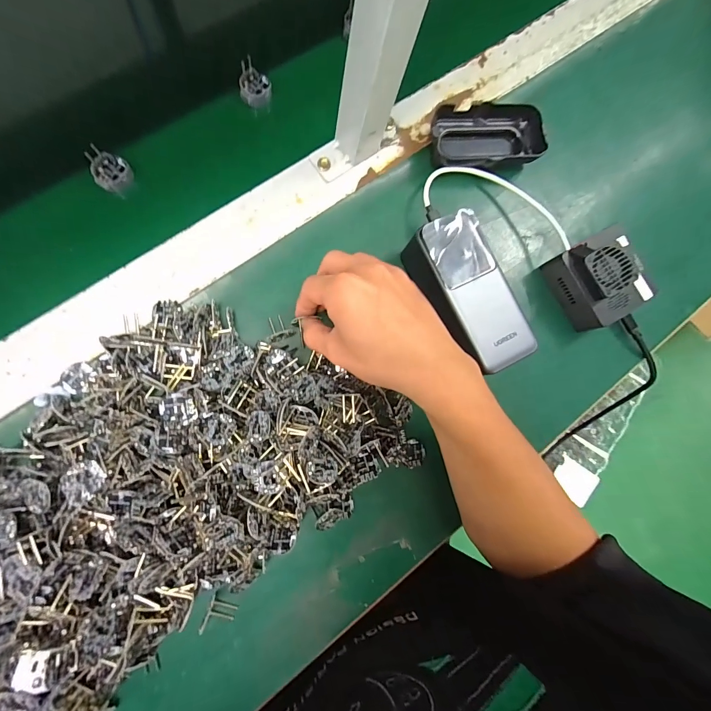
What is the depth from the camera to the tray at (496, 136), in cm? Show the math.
Edges: (430, 137), (545, 138)
Physical size parallel to the image plane ≈ 11.0 cm
Size in the image = sqrt((545 - 430)^2 + (138 - 137)^2) = 115 px
Focal length ≈ 370 px
Distance from the camera = focal length * physical size / size in the image = 370 * 11.0 / 115 = 35.4 cm
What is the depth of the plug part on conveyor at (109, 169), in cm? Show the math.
Edges: (84, 155), (134, 180)
Physical size parallel to the image plane ≈ 4.7 cm
Size in the image = sqrt((134 - 84)^2 + (180 - 155)^2) = 56 px
Distance from the camera = focal length * physical size / size in the image = 370 * 4.7 / 56 = 31.1 cm
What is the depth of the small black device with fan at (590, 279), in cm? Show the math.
Edges: (558, 303), (638, 258)
Physical size parallel to the image plane ≈ 8.5 cm
Size in the image = sqrt((638 - 558)^2 + (303 - 258)^2) = 92 px
Distance from the camera = focal length * physical size / size in the image = 370 * 8.5 / 92 = 34.2 cm
